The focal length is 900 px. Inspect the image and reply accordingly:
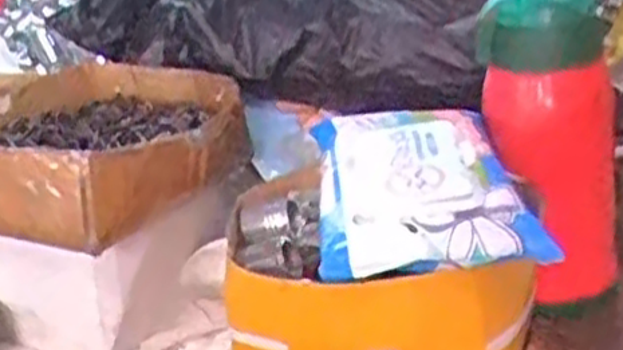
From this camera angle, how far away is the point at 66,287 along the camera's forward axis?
1.882 ft

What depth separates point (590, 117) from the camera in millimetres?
547

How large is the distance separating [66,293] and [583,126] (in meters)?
0.341

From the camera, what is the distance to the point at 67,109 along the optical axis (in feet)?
2.180

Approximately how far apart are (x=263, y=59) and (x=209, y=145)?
12.0 centimetres

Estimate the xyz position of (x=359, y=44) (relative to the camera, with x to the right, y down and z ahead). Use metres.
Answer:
(0.034, -0.092, 0.637)

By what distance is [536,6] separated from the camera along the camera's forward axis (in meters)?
0.523

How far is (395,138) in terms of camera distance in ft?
1.678

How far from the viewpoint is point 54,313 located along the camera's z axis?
0.592 meters

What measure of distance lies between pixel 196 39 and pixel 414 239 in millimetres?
304

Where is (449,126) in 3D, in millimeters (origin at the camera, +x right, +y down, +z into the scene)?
(80, -28, 521)

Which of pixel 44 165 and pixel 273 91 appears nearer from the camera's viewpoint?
pixel 44 165

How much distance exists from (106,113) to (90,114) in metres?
0.014

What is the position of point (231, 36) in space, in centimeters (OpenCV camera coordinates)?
(-5.9, -10.2, 66.4)

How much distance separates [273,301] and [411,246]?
0.285ft

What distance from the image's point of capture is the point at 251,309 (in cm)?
49.2

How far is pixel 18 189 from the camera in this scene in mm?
522

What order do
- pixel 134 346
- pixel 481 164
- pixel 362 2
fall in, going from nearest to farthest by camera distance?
1. pixel 481 164
2. pixel 134 346
3. pixel 362 2

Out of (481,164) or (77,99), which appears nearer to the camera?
(481,164)

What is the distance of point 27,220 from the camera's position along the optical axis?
1.721 feet

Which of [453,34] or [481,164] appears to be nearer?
[481,164]

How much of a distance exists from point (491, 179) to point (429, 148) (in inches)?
1.55

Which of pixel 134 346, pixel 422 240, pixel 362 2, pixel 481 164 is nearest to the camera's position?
pixel 422 240
